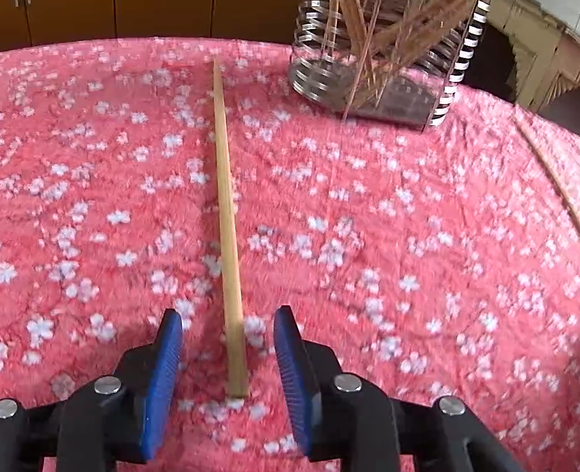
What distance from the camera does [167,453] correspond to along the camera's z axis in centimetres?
9.2

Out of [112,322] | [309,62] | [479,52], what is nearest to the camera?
[112,322]

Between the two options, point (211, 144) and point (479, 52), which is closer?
point (211, 144)

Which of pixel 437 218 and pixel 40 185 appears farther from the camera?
pixel 437 218

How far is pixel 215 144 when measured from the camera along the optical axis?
19.0 centimetres

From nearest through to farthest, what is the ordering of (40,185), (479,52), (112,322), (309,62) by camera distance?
1. (112,322)
2. (40,185)
3. (309,62)
4. (479,52)

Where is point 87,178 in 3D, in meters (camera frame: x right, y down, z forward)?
(-0.102, -0.030, 0.156)

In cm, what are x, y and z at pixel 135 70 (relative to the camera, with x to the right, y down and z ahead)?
(-11.8, -13.3, 23.6)

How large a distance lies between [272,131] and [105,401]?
184 millimetres

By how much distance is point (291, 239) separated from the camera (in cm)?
16.1

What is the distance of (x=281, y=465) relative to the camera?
3.91 inches

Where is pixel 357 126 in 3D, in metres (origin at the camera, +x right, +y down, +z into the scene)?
(0.050, -0.077, 0.240)

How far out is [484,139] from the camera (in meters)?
0.291

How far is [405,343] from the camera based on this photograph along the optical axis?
139 mm

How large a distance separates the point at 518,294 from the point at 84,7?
1425mm

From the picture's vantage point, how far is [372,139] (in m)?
0.233

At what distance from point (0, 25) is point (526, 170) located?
1.615m

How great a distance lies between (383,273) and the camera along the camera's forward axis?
16.0 cm

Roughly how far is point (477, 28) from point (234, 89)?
0.651 feet

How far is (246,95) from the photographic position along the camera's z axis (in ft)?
0.775

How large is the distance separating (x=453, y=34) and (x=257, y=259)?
0.218 metres

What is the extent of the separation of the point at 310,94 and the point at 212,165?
10.4 centimetres

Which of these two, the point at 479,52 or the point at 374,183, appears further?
the point at 479,52
